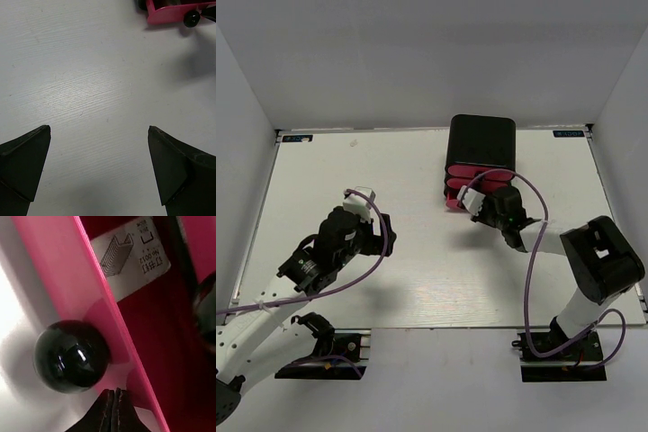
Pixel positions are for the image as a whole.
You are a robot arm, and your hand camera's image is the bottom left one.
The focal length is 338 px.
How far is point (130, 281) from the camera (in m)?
0.163
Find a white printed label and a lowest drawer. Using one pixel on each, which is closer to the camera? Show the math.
White printed label: pixel (130, 256), depth ≈ 16.3 cm
Lowest drawer: pixel (78, 261), depth ≈ 11.8 cm
Comparison: 11.8 < 16.3
Closer: lowest drawer
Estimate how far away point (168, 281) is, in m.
0.183
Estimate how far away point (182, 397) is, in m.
0.194
